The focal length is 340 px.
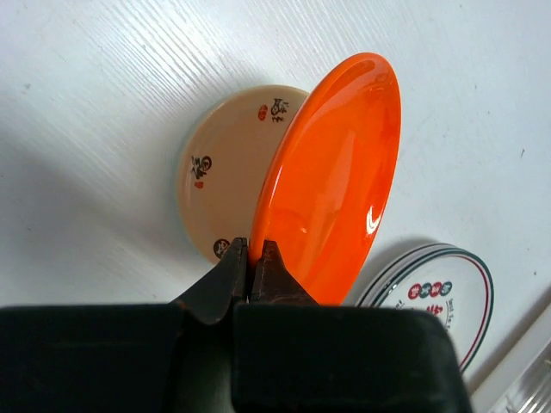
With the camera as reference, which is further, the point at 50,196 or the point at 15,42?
the point at 50,196

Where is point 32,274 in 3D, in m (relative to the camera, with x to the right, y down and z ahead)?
(-0.159, 0.043, 0.224)

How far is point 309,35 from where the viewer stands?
0.845 ft

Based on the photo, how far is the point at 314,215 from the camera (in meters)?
0.203

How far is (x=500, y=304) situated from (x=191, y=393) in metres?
0.550

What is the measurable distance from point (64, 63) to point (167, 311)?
220 millimetres

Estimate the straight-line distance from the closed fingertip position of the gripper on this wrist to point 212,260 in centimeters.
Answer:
12.4

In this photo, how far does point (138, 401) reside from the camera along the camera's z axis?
0.034 meters

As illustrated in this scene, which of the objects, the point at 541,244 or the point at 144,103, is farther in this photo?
the point at 541,244

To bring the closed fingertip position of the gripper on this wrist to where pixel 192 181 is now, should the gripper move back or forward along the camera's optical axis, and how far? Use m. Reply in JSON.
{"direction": "forward", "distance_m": 0.096}

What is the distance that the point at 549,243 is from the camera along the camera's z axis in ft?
1.592

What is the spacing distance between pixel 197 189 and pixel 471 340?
37.4cm

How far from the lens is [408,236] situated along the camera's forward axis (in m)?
0.361

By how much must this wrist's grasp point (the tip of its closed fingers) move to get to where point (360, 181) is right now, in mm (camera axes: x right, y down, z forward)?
(64, -35, 69)

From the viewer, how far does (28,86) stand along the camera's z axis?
0.197m

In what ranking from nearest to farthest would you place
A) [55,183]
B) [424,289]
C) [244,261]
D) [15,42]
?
[244,261], [15,42], [55,183], [424,289]

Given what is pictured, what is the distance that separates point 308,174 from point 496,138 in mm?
306

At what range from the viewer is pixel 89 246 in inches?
9.22

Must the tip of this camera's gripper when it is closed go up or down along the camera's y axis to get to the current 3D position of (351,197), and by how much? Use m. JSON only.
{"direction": "up", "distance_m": 0.025}

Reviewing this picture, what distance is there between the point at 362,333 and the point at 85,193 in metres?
0.234

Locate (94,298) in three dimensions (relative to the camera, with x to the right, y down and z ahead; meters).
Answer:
(-0.128, 0.065, 0.245)

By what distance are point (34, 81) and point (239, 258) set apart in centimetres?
17.8

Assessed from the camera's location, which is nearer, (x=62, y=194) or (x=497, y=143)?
(x=62, y=194)

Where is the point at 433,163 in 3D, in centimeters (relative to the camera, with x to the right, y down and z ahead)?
(17.0, -4.7, 34.7)

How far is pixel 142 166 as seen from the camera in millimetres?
235

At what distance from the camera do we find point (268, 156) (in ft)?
0.877

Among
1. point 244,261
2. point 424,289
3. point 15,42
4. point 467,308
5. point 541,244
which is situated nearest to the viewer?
point 244,261
